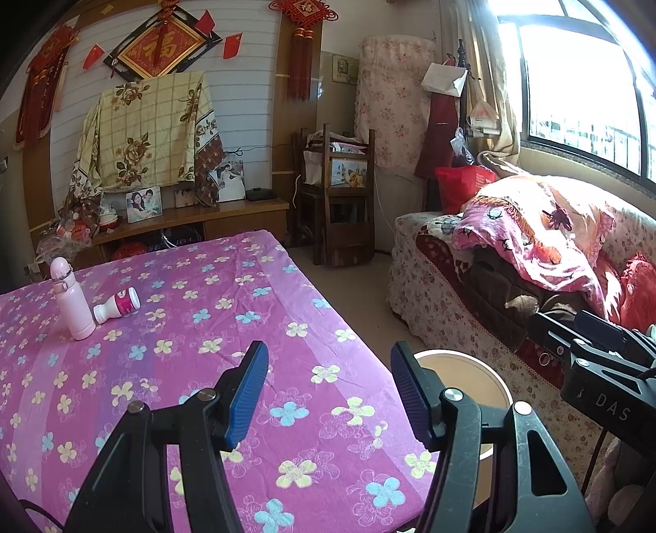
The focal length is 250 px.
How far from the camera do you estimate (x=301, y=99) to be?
1507mm

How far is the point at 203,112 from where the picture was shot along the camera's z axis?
113.8cm

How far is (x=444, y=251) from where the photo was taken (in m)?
0.78

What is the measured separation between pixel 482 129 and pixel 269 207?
1.44 metres

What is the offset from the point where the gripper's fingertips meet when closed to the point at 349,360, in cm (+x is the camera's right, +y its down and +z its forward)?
(3.4, 8.2, 23.2)

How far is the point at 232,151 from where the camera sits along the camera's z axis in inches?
58.97

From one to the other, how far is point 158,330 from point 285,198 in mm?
1601

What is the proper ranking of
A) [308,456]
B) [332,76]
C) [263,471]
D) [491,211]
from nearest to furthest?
[263,471]
[308,456]
[491,211]
[332,76]

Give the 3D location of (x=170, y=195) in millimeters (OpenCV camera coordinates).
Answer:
(-1070, -587, 1405)

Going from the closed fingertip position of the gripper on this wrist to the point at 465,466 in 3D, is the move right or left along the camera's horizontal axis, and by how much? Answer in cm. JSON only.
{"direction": "right", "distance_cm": 3.5}

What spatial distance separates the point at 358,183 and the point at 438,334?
43.31 inches

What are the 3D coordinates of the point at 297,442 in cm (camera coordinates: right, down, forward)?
(-3.4, 17.9, 23.9)

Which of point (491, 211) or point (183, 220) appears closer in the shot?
point (491, 211)

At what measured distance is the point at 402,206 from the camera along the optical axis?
1.68 m

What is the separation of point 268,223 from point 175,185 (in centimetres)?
72.4

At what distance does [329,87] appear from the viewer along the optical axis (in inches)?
61.36

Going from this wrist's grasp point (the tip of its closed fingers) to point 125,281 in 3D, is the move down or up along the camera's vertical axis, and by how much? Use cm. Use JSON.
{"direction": "up", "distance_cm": 3.5}

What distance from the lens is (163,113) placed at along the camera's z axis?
103.8cm

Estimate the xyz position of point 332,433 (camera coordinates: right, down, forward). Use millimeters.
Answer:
(6, 175, 251)

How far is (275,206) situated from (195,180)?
53.5cm

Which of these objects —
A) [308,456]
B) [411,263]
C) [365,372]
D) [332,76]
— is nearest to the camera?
[308,456]

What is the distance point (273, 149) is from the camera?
161.7 cm

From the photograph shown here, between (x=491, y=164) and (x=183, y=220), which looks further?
(x=183, y=220)

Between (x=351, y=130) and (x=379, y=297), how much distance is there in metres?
1.36

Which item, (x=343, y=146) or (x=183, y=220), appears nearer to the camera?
(x=183, y=220)

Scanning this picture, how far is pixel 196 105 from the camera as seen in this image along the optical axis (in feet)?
3.61

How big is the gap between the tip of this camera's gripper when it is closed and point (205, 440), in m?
0.08
